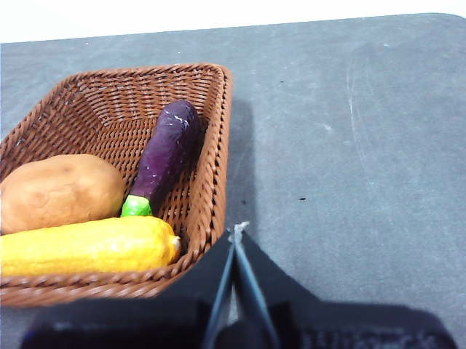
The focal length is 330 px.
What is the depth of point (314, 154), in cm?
33.7
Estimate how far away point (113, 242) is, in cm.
20.1
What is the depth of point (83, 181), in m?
0.226
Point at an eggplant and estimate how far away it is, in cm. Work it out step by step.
Pixel: (170, 147)
Edge pixels: (142, 153), (182, 170)
Size in the image = √((182 − 142)² + (170 − 153)²) = 43 px
Physical size ≈ 3.8 cm
Depth = focal length × physical size ÷ size in the image = 330 × 3.8 ÷ 43 = 29.2 cm
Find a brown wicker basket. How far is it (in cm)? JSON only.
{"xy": [100, 113], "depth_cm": 38.9}
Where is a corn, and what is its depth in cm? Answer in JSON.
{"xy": [132, 243], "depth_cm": 20.0}
